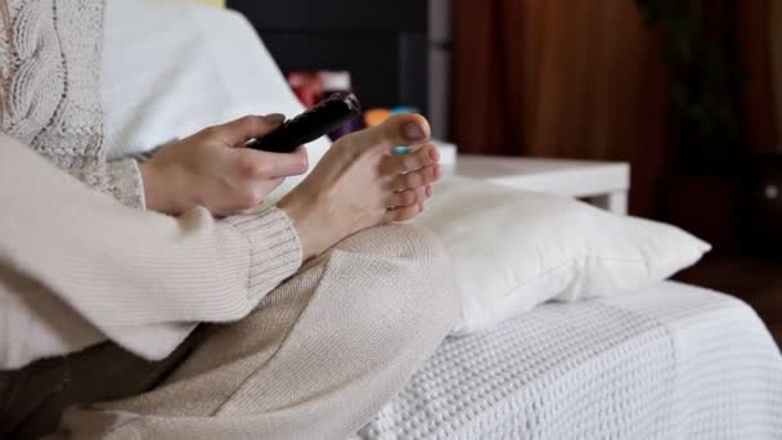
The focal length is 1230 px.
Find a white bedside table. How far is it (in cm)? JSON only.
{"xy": [552, 176], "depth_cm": 251.5}
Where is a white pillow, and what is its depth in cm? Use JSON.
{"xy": [545, 250], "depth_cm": 160.6}
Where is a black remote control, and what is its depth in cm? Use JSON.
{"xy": [310, 124], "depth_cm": 141.8}
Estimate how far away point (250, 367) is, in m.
1.235
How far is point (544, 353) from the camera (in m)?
1.502
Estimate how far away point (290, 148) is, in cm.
144.4
